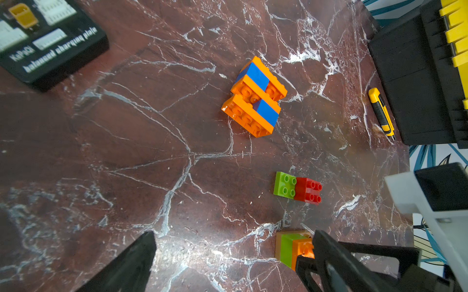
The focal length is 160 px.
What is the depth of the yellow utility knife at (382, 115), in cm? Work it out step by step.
Actual size ≈ 13.9 cm
Edges: (372, 88), (390, 136)
Size in the image = sqrt((390 - 372)^2 + (136 - 88)^2) = 51 px
Depth = focal length * actual size / size in the image = 160 * 13.9 / 51 = 43.6 cm
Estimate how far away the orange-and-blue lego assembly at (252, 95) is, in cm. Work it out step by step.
Actual size ≈ 6.7 cm
Edges: (233, 85), (280, 109)
Size in the image = sqrt((280 - 233)^2 + (109 - 85)^2) = 53 px
Depth = focal length * actual size / size in the image = 160 * 6.7 / 53 = 20.2 cm
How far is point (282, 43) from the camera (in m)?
0.276
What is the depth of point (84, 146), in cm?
13.8
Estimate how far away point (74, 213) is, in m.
0.131
